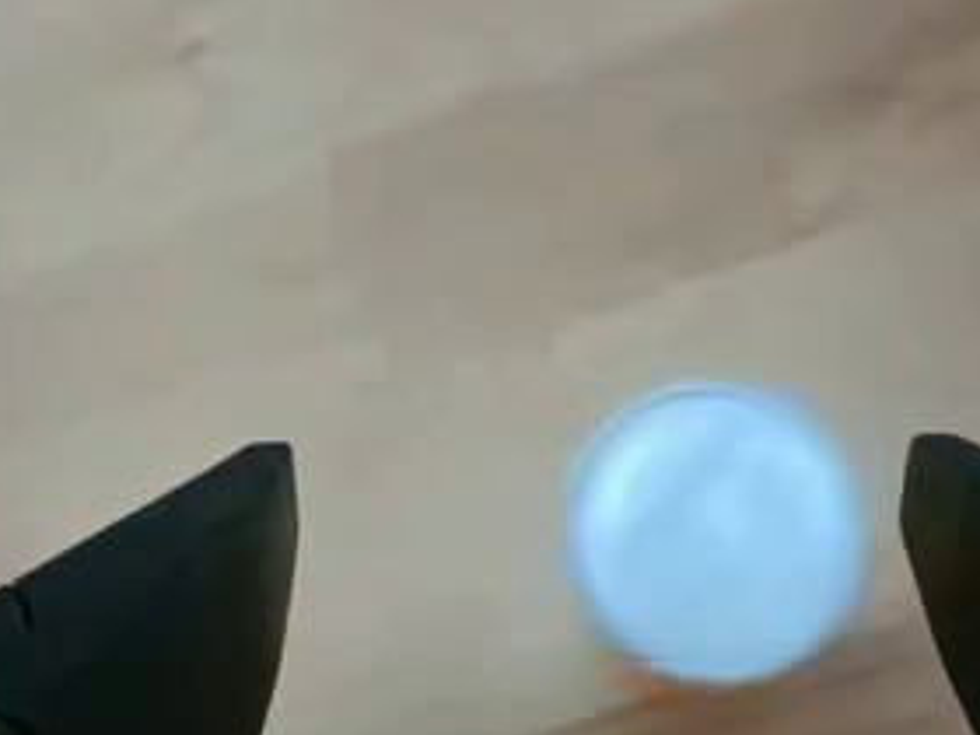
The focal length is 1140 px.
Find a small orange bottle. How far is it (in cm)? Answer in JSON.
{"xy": [719, 533], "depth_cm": 9.9}
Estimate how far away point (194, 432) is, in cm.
17.1
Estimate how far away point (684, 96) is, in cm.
18.6
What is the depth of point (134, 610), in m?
0.071
